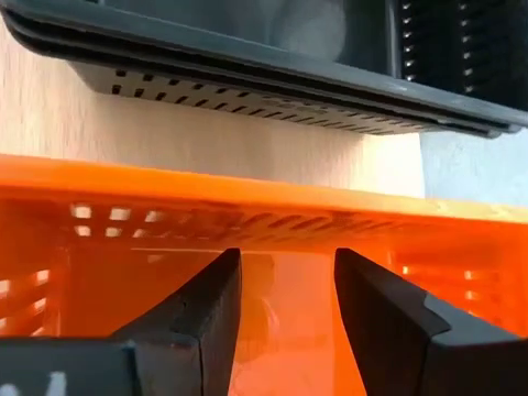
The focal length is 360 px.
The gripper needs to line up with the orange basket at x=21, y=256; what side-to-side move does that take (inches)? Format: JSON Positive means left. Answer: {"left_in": 2.7}
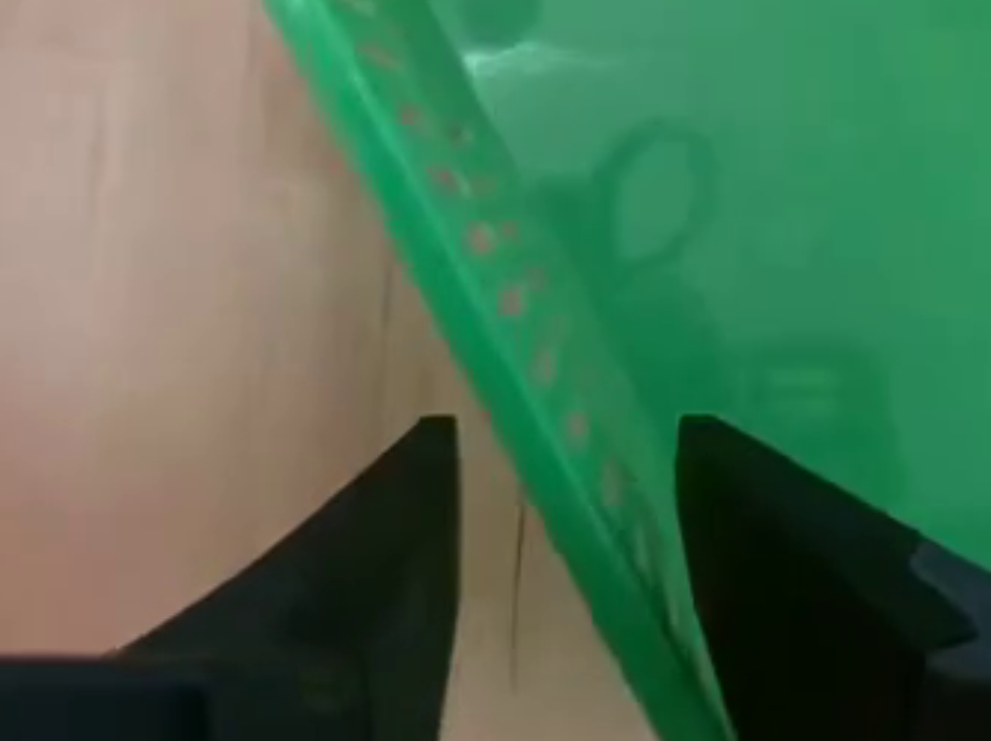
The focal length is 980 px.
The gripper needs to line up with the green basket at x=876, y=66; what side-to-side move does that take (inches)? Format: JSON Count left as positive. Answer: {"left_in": -1.7}
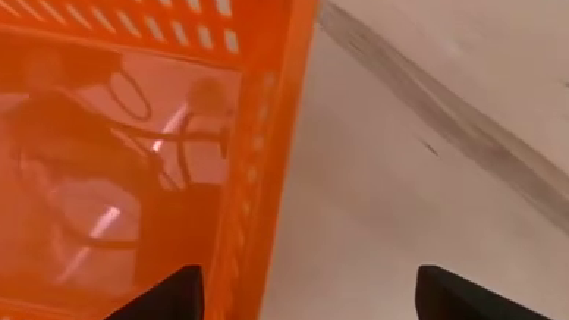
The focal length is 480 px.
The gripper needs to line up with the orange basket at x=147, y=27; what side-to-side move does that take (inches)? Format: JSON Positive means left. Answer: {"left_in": 1.7}
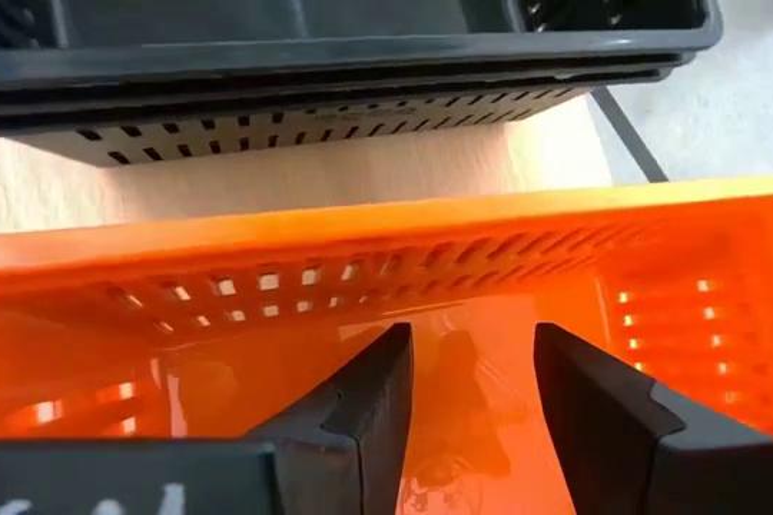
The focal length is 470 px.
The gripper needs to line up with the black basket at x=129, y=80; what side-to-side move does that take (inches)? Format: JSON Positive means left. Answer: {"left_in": 2.3}
